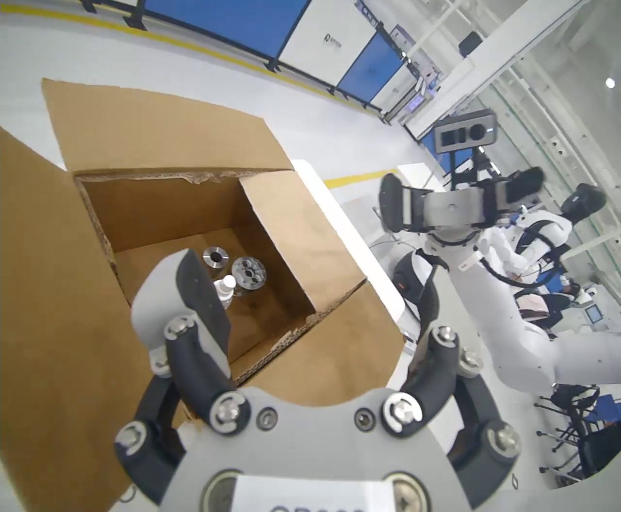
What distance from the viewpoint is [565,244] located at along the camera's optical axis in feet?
4.347

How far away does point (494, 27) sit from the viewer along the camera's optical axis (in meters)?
4.094

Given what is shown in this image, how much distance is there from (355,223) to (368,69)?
9.563 feet

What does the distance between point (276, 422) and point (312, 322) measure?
0.232 metres

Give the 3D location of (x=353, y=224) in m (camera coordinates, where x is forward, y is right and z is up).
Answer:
(2.142, 0.341, 0.291)

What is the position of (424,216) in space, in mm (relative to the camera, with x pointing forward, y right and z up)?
(253, 117, 43)

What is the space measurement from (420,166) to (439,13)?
5187 mm

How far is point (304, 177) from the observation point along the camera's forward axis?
72.9cm

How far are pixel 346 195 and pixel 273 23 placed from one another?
1860 millimetres

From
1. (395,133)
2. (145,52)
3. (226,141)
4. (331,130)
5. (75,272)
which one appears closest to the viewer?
(75,272)

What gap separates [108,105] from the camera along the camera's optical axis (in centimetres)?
23.1

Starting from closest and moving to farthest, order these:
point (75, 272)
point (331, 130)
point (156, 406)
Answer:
point (156, 406) → point (75, 272) → point (331, 130)

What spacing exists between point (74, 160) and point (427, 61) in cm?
679.2

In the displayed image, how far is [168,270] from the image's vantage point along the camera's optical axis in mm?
86

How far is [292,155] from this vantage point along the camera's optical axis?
6.771 feet

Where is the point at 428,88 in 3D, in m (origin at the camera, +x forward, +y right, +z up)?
(4.866, 2.410, 3.655)

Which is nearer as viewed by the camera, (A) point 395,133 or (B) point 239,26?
(B) point 239,26

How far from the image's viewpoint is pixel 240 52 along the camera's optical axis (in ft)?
7.713

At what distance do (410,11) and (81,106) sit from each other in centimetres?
694.7

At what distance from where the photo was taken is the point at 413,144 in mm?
5266

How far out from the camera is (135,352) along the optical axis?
0.164 meters

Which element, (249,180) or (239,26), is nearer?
(249,180)

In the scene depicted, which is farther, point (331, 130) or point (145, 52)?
point (331, 130)
